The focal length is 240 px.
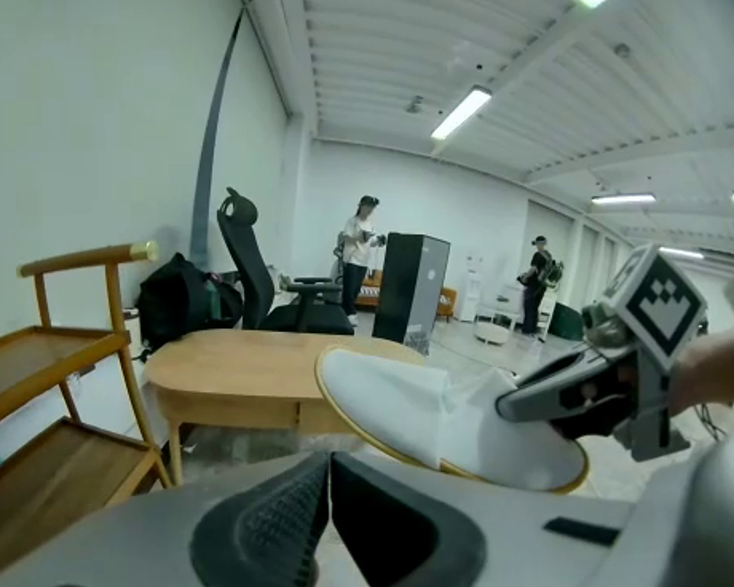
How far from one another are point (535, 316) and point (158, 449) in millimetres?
5095

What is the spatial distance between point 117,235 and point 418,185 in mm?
4239

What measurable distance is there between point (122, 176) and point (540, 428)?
1249 millimetres

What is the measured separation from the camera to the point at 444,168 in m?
4.149

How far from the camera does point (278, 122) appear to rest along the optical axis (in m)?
2.411

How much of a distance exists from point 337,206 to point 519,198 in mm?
3548

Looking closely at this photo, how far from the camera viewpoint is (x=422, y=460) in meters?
0.184

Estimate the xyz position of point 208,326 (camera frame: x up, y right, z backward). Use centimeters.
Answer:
(-14.5, -77.8, -101.6)

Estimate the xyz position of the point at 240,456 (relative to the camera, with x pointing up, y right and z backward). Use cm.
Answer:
(-65.5, -49.7, -73.9)

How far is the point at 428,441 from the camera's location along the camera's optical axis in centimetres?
19.1

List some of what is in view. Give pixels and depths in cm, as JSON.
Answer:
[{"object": "slipper", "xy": [428, 409], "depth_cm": 20.8}]

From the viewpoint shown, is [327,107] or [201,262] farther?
[327,107]

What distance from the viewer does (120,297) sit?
250 millimetres

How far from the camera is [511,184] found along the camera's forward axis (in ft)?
14.396

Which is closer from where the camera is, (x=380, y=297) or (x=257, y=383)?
(x=257, y=383)

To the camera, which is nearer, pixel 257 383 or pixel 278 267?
pixel 257 383

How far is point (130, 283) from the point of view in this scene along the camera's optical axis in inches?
27.00

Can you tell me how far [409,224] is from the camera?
4.103m
